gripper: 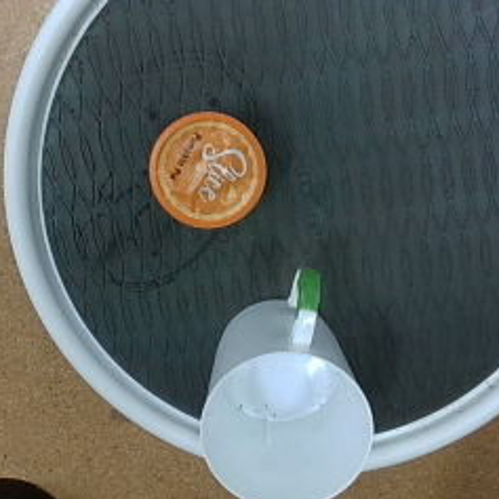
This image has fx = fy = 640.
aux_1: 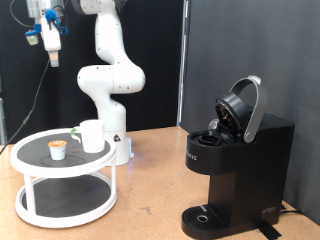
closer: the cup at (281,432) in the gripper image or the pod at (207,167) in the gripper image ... the pod
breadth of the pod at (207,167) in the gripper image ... 2 inches
